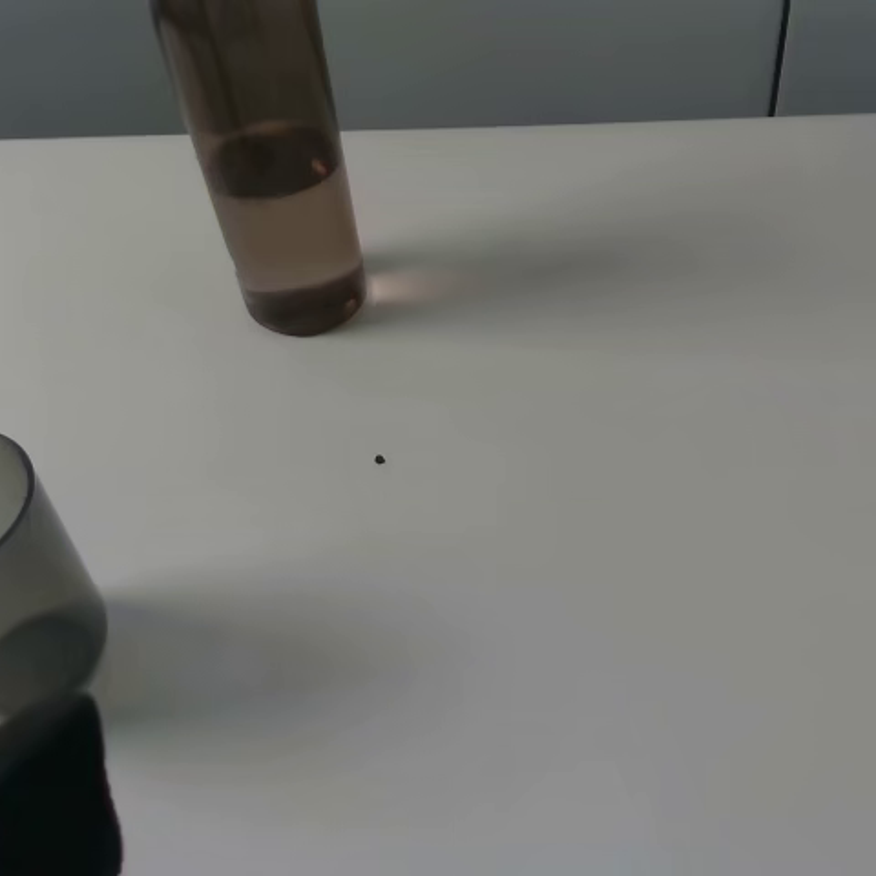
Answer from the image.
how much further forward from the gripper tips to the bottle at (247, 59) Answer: 377 mm along the approach axis.
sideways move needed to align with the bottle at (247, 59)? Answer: Best guess: 93 mm left.
